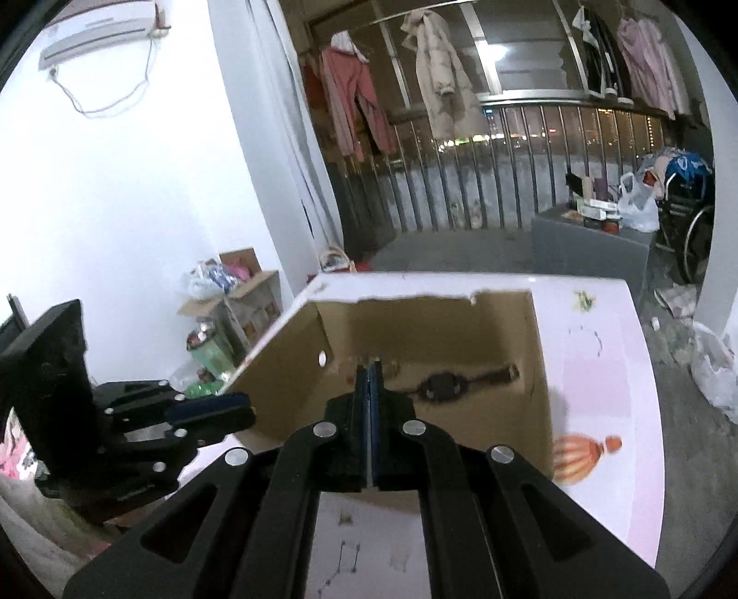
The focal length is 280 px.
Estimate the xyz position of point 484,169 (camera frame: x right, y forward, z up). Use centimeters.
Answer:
(90.7, 187.8, 105.9)

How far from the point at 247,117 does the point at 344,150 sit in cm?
70.4

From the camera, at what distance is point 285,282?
143.1cm

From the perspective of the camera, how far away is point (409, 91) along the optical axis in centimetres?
185.6

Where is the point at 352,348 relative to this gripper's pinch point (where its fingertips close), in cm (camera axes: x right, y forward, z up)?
(-2.3, 29.2, -2.6)

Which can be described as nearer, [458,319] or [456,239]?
[458,319]

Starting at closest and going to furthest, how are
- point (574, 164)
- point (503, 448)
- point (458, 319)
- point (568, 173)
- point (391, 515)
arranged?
point (503, 448) < point (391, 515) < point (458, 319) < point (568, 173) < point (574, 164)

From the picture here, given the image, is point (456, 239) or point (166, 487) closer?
point (166, 487)

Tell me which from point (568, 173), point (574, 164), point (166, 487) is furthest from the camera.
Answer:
point (574, 164)

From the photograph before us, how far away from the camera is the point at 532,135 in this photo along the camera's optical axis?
1.53 meters

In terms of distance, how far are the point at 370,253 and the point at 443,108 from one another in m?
1.25

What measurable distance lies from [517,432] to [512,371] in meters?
0.09

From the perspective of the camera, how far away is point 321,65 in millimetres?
1381

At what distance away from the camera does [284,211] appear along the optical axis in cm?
134.3

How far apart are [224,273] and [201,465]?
1.18 metres

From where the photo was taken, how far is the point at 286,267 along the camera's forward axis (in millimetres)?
1403

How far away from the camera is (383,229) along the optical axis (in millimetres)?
2359

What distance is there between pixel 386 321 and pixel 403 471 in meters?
0.31

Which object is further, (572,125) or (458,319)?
(572,125)

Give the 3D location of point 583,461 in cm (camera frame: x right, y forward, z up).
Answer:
(21.8, 19.0, -15.6)

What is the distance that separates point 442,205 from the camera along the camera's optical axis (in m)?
2.21

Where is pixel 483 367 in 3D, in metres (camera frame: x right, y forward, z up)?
(0.154, 0.346, -0.080)

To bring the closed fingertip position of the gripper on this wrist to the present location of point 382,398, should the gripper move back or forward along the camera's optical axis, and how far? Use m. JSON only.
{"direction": "back", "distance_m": 0.034}

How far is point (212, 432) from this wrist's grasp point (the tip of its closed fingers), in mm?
101

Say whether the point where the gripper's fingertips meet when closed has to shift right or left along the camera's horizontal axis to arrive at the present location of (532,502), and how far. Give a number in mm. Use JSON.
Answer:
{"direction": "right", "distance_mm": 41}

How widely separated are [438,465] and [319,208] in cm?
149.9

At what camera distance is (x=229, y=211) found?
51.47 inches
